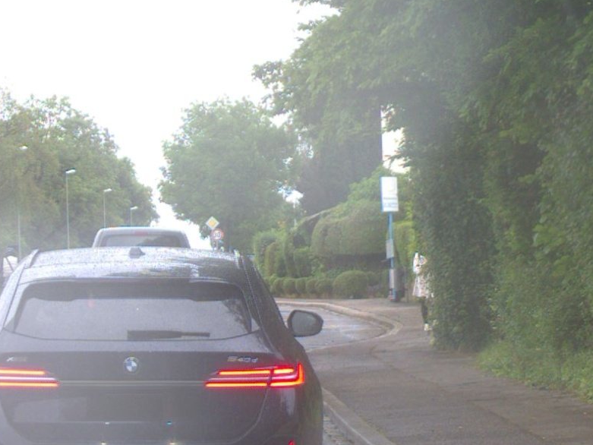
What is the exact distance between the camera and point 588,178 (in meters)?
22.3

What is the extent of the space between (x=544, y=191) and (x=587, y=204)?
4.99m

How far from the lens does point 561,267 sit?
2642 centimetres

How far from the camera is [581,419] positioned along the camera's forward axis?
2066cm

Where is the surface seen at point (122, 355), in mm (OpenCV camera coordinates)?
(-790, 599, 11781)

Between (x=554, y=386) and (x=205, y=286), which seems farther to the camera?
(x=554, y=386)

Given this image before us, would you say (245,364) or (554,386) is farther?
(554,386)

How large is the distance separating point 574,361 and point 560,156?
317cm

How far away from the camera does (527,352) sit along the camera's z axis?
94.5 ft

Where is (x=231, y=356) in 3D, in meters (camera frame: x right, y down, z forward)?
(-0.30, 0.61, 11.85)

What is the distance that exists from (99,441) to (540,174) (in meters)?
15.6

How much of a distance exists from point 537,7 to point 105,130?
11.7m

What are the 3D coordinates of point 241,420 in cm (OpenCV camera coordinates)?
(-25, 89, 1181)

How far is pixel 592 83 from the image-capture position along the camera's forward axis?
2194 centimetres

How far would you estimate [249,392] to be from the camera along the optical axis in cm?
1190

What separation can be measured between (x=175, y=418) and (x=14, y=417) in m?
0.74

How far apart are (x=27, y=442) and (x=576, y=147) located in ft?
49.2

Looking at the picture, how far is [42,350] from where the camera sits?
11782mm

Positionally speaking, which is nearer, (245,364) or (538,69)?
(245,364)

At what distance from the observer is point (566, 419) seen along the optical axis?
805 inches

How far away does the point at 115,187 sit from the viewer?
11.8 meters
